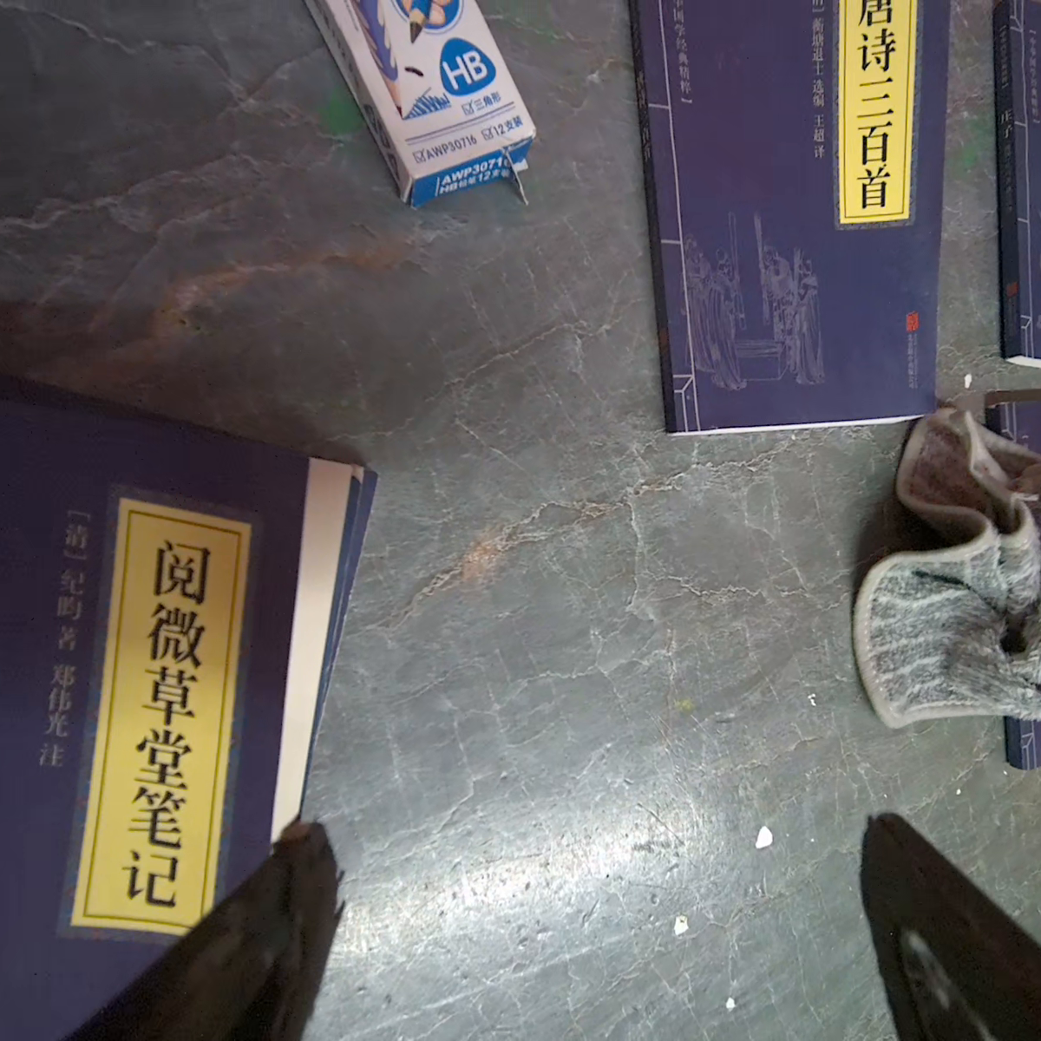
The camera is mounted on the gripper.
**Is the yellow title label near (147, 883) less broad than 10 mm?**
No.

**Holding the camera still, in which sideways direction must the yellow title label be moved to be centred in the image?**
Right.

